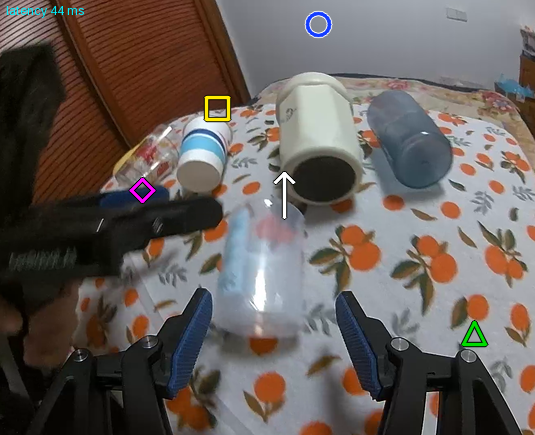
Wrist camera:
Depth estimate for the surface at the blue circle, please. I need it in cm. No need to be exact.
155 centimeters
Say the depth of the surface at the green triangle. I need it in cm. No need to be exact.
11 centimeters
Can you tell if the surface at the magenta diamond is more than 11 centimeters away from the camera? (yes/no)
Yes
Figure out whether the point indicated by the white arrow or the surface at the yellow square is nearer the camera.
The point indicated by the white arrow
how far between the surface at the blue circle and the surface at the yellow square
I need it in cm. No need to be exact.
124 centimeters
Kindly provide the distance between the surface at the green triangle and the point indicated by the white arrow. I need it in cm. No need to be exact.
19 centimeters
